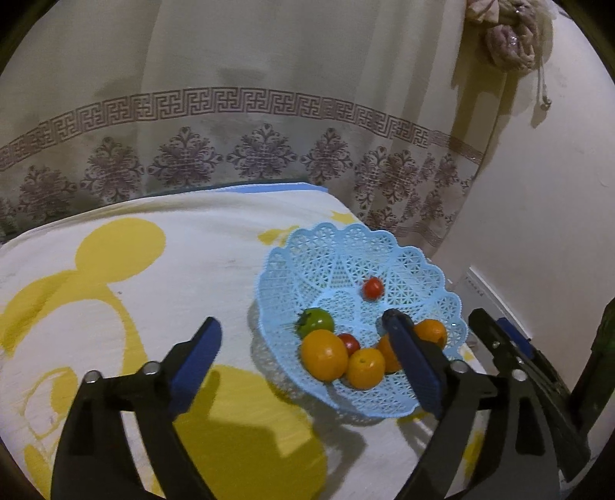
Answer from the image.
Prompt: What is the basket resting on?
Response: A white and yellow cloth

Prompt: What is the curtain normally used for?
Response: It is used to cover a window for privacy and to block light.

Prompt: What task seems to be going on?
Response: The gripper seems to be picking or placing produce at the blue basket.

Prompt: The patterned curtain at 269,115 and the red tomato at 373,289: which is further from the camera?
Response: the patterned curtain

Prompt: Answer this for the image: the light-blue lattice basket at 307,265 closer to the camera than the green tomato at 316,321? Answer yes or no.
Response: no

